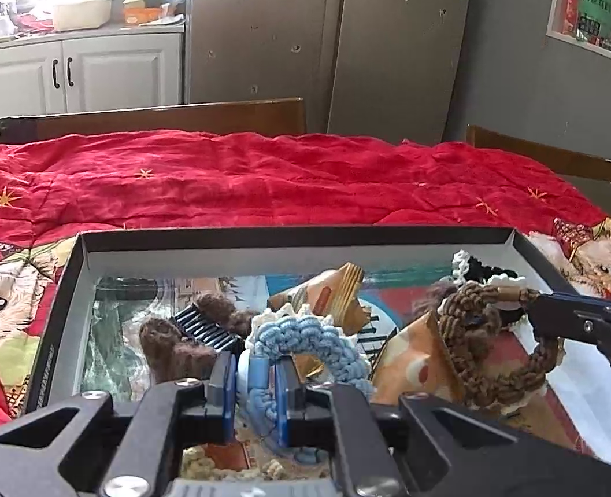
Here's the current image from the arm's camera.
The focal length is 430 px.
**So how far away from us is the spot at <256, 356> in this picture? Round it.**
6in

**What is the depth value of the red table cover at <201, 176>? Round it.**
15in

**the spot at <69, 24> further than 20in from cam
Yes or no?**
yes

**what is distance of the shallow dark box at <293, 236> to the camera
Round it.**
11in

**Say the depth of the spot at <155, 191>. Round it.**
14in

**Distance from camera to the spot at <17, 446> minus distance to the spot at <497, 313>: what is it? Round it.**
-7in

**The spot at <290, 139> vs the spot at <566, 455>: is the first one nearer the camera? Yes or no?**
no

